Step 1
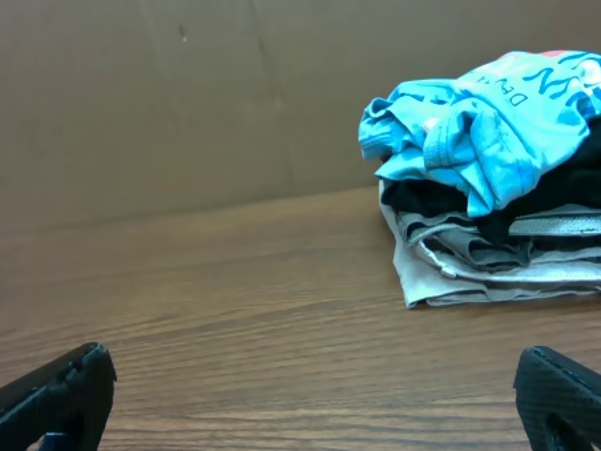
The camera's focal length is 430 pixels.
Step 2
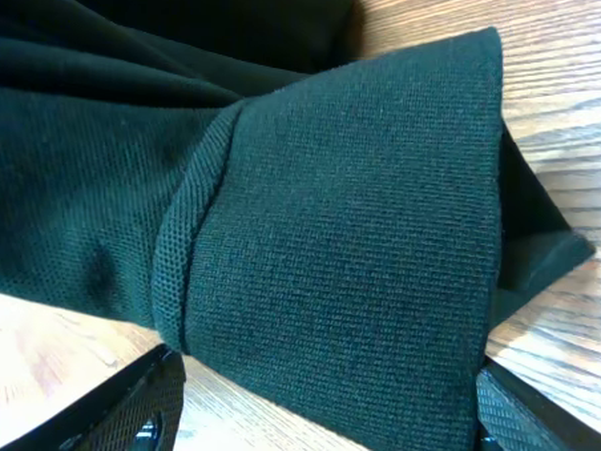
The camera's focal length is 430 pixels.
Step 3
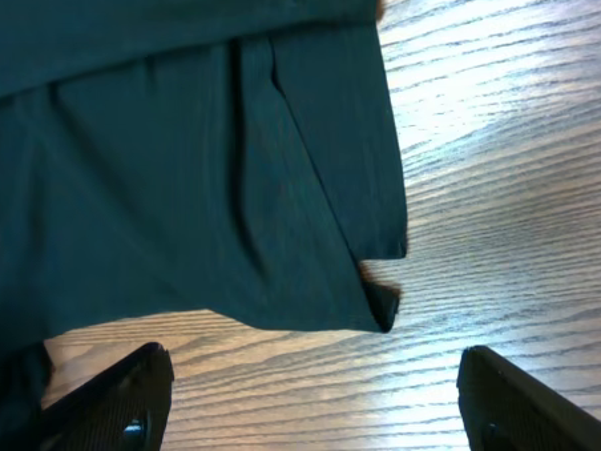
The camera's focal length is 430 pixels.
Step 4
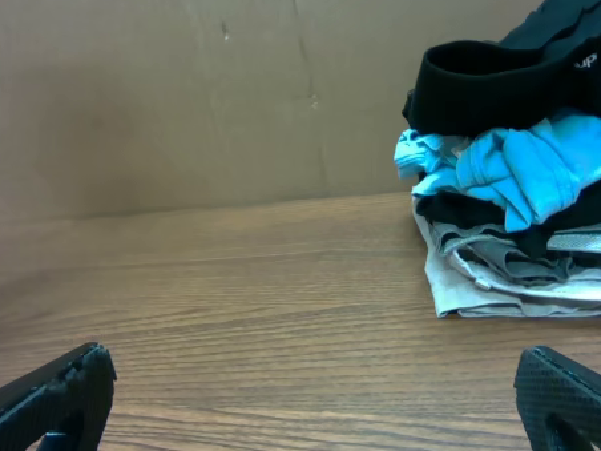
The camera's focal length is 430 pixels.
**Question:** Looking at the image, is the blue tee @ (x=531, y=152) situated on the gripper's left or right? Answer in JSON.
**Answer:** {"value": "right"}

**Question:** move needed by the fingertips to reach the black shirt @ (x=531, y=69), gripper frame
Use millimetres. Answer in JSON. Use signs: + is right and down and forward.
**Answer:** {"right_mm": 143, "down_mm": -37, "forward_mm": 228}

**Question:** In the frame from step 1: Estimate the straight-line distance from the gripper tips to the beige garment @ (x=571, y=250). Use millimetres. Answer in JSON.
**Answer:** {"value_mm": 326}

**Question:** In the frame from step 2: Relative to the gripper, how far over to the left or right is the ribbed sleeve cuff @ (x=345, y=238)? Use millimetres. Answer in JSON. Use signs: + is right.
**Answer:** {"right_mm": 6}

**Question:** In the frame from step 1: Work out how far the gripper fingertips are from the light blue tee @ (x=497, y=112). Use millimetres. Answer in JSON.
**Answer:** {"value_mm": 311}

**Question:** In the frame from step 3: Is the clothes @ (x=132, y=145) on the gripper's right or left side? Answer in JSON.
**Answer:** {"value": "left"}

